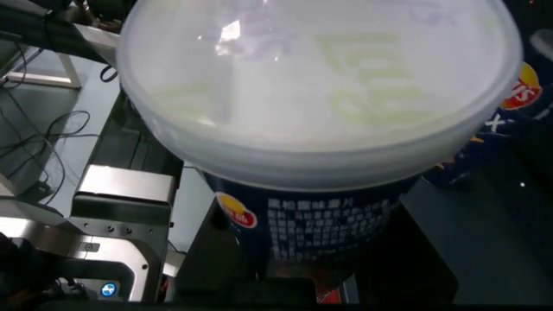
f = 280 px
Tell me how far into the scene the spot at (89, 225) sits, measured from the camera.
Approximately 16.1 inches.

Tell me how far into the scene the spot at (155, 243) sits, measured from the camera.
Approximately 16.6 inches.

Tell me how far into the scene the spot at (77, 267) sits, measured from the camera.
Approximately 14.4 inches.

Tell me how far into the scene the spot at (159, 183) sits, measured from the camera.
Approximately 17.7 inches.

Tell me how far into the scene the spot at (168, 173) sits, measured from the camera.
Approximately 18.5 inches.

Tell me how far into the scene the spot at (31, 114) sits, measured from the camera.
Approximately 54.2 inches.

